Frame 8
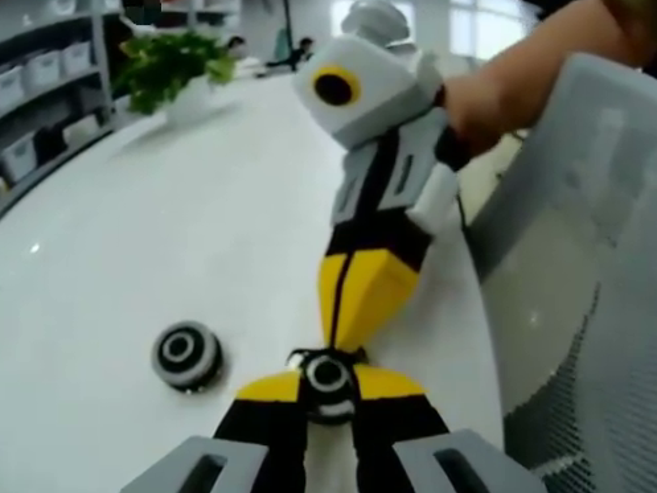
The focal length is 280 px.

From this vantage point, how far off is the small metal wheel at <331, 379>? roughly 0.122 m
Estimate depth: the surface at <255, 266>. roughly 0.211 m
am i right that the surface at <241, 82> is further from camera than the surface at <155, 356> yes
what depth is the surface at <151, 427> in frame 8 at roughly 0.111 m
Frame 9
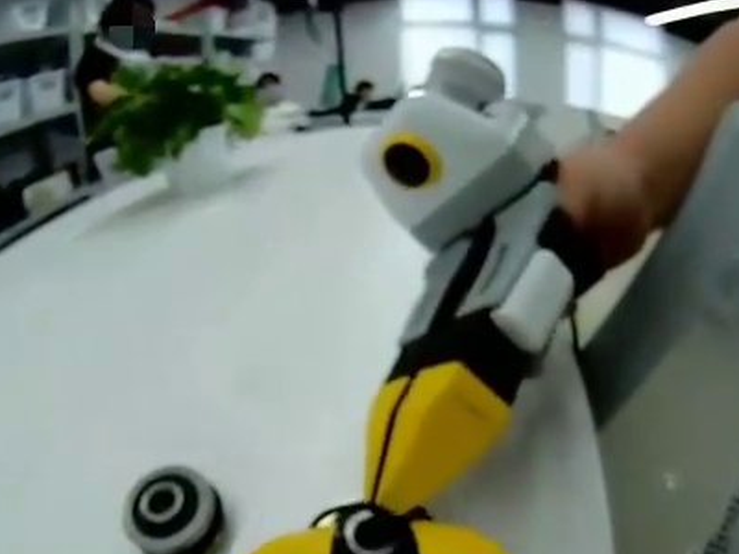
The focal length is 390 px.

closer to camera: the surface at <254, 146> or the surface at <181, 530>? the surface at <181, 530>
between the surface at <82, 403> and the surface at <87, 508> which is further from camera the surface at <82, 403>
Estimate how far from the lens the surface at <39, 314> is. roughly 0.324 m
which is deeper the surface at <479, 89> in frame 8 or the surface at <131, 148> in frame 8 the surface at <131, 148> in frame 8
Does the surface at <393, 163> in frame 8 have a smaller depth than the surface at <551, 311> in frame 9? no
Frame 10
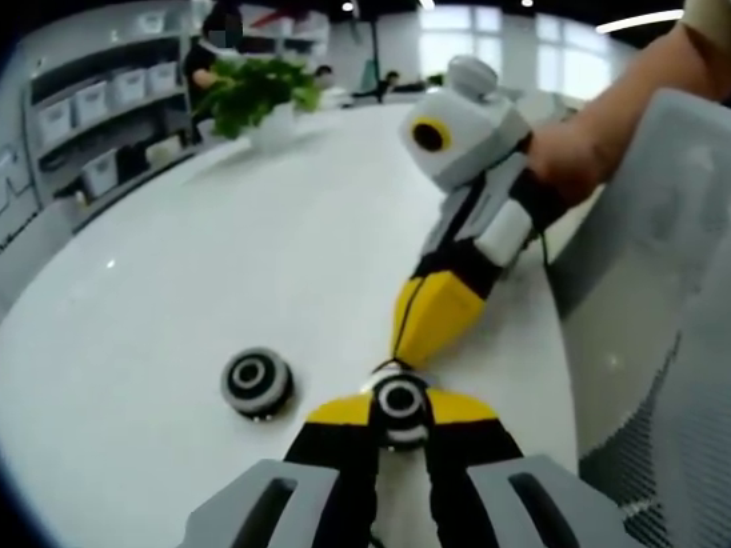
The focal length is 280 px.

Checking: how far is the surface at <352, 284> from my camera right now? roughly 0.223 m
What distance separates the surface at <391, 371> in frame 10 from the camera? roughly 0.139 m
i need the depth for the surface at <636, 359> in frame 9 roughly 0.186 m
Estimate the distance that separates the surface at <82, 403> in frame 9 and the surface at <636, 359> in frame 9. roughly 0.345 m
